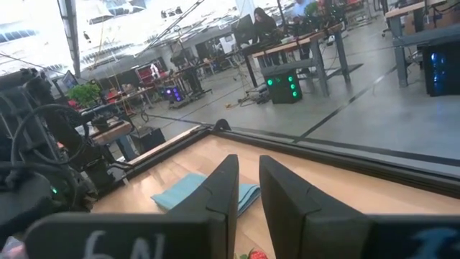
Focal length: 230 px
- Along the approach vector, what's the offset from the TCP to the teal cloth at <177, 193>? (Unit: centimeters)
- ~32.3 centimeters.
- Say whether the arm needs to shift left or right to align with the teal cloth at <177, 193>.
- Left.
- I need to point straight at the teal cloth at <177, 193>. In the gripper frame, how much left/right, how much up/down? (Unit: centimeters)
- Left: 12.1 centimeters, down: 25.0 centimeters.
